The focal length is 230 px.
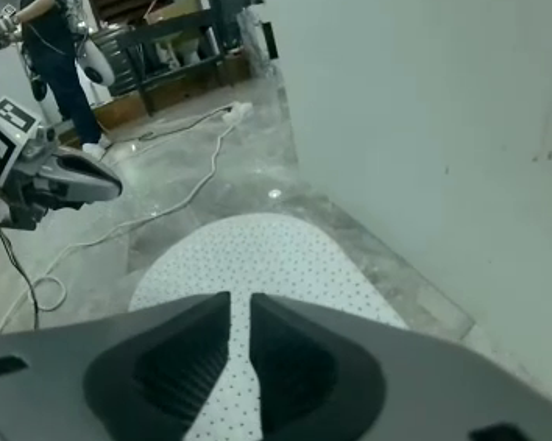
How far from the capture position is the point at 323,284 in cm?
36.8

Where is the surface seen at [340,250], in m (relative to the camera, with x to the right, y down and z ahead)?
(0.112, 0.052, 0.408)

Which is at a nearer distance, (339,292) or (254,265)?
(339,292)

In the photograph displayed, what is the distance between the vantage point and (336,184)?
0.459 metres

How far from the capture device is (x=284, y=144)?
78.4 centimetres

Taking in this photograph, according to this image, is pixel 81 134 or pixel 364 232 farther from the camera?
pixel 81 134

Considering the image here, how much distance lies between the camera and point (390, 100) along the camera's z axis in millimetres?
245

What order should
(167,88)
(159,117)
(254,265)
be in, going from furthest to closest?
(167,88) → (159,117) → (254,265)

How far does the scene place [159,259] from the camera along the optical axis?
0.460 m

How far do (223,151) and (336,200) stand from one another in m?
0.522

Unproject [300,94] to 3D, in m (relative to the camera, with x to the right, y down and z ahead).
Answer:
(0.052, -0.241, 0.410)

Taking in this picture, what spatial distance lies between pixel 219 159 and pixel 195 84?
7.625ft

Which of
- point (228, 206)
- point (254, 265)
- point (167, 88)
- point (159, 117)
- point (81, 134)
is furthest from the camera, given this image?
point (167, 88)

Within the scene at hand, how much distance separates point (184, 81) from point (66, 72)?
168.0 centimetres

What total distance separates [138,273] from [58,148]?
0.995 ft

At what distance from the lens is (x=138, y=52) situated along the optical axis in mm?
1924

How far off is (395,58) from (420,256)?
10.57 inches

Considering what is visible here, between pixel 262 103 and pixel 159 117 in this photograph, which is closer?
pixel 262 103

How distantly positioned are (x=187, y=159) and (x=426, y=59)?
2.786 ft

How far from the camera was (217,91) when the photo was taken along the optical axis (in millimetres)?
2282

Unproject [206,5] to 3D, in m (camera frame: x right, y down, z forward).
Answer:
(-0.806, -2.648, 2.070)

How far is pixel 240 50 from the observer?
261.1 cm

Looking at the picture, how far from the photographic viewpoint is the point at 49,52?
2.553 feet
